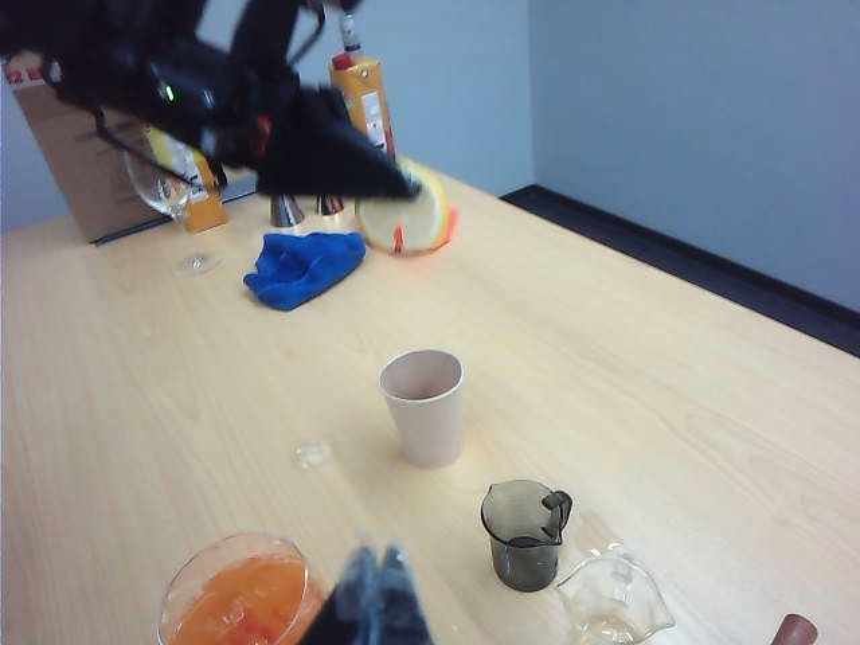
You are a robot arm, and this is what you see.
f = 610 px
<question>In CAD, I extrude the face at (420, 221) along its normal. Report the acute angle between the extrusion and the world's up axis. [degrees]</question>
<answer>77°</answer>
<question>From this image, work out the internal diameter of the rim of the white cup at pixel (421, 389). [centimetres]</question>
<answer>6.6 cm</answer>
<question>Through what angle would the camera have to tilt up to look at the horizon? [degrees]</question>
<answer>34°</answer>
